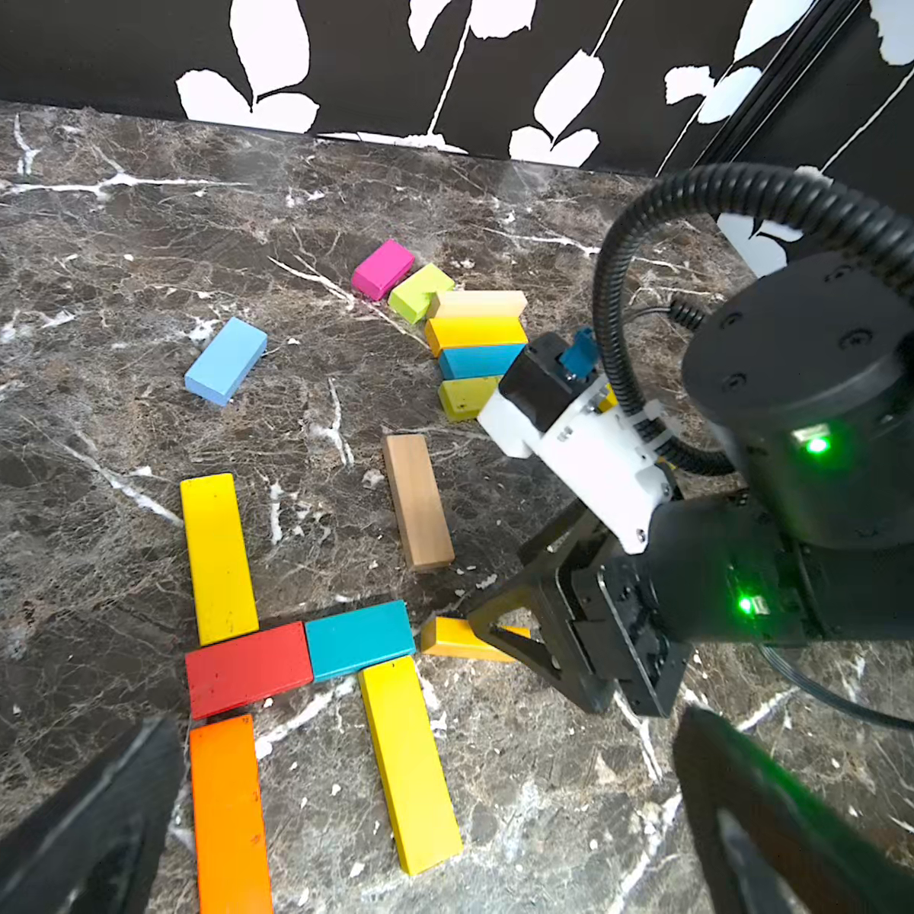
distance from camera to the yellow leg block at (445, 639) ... 11.5 in
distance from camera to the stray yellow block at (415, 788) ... 10.3 in
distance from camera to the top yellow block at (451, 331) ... 17.1 in
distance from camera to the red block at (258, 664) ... 10.5 in
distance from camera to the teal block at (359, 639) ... 11.4 in
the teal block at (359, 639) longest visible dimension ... 2.3 in
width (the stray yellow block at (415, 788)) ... 1.3 in
